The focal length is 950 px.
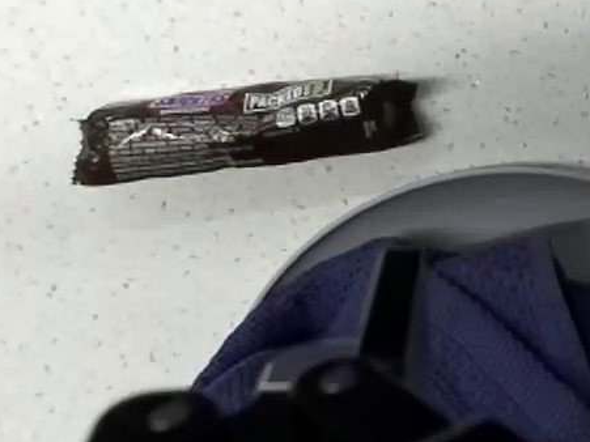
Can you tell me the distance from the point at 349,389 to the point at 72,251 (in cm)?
35.3

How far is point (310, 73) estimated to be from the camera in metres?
0.403

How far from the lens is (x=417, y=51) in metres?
0.392

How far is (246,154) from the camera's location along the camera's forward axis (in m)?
0.392

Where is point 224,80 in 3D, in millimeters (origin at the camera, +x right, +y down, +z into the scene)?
(-28, -59, 410)

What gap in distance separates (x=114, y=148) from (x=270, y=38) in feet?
0.246

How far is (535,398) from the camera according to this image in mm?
342

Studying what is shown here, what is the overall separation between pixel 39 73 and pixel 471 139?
179mm

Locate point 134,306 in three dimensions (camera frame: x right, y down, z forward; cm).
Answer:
(-6.9, 3.8, 45.7)

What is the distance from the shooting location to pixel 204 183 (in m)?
0.429

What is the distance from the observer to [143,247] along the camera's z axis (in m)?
0.445

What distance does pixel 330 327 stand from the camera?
1.345 ft

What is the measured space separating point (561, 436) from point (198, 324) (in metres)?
0.182

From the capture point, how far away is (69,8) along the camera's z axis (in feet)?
1.344

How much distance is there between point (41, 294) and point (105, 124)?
0.329ft

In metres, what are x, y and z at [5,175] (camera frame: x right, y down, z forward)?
(-0.119, -0.020, 0.442)

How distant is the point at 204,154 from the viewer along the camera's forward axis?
393 mm
